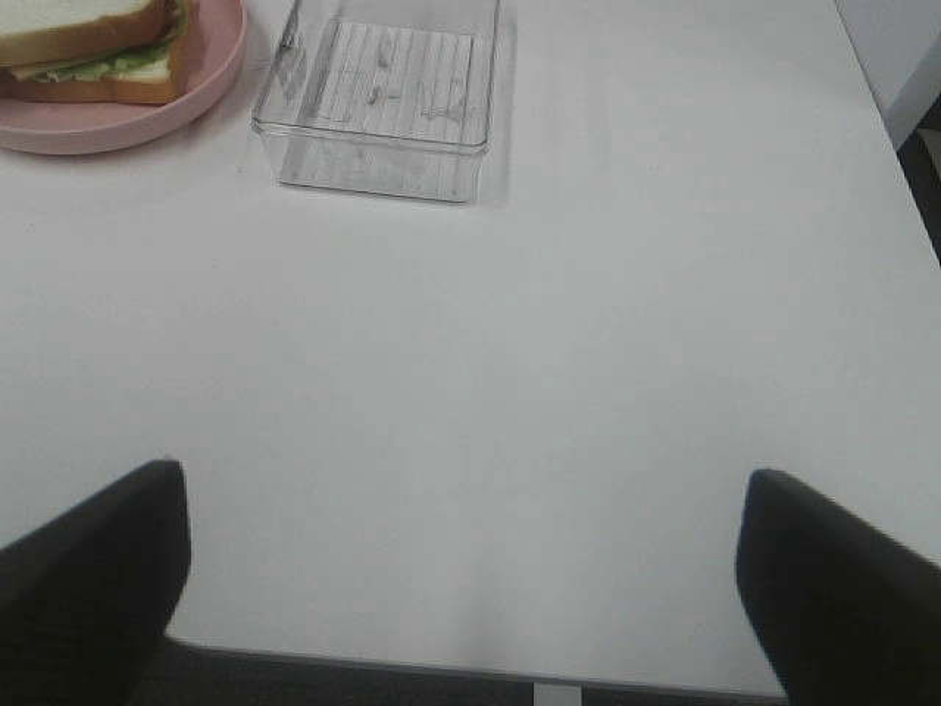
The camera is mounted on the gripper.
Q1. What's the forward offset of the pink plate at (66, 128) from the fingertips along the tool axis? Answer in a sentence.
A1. Along the gripper's pointing direction, the pink plate lies ahead of the fingertips by 14.4 inches.

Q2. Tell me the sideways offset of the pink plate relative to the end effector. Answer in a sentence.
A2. Measured sideways from the fingers, the position of the pink plate is 9.3 inches to the left.

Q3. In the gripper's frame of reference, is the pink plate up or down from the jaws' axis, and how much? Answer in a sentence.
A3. On the wrist cam picture, the pink plate is away from where the fingers aim, vertically, by 0.9 inches up.

